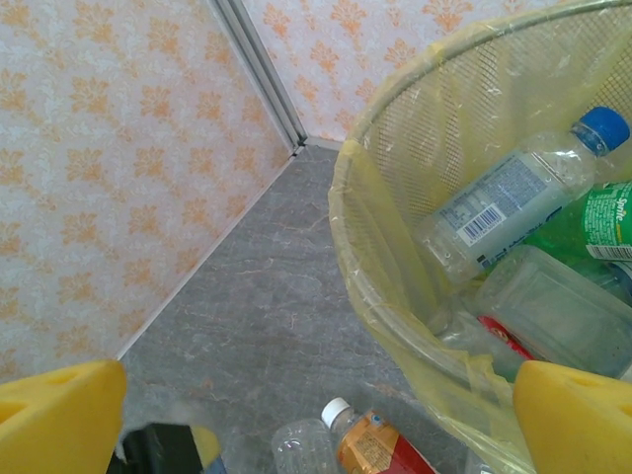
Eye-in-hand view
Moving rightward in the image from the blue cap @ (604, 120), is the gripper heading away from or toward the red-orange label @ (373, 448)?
away from
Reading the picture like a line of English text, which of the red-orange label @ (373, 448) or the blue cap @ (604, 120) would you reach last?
the blue cap
